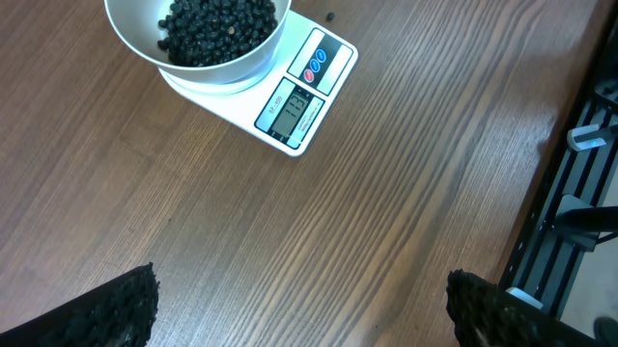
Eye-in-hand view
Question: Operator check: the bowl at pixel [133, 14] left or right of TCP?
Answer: Left.

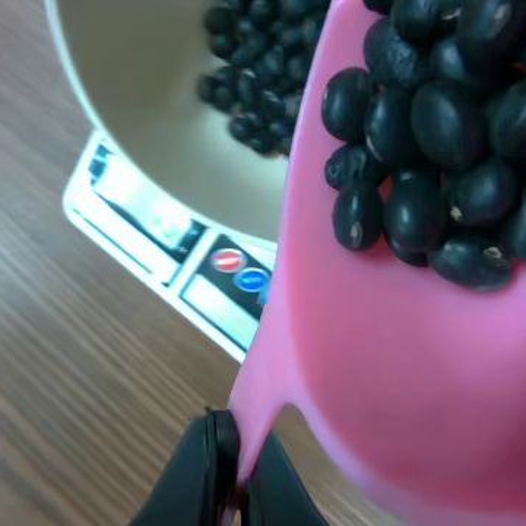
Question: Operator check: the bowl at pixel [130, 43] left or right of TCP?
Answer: Left.

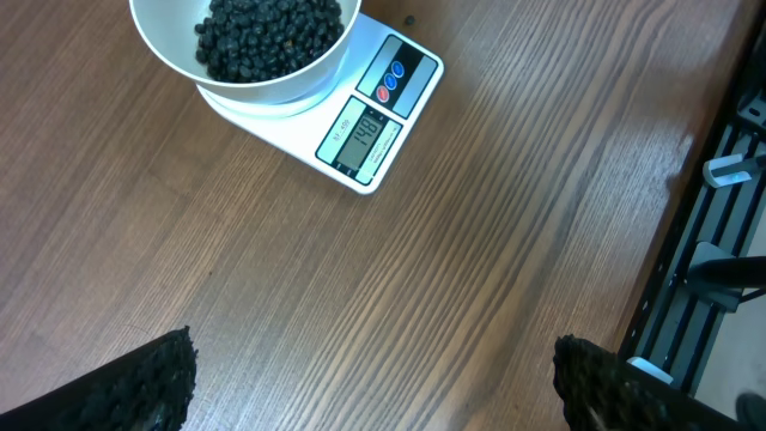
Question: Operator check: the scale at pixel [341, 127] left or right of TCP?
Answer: Left.

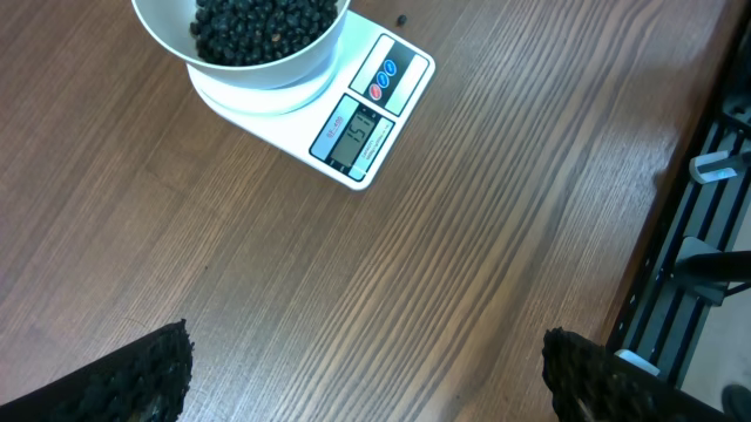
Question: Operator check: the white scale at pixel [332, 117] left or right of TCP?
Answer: Left.

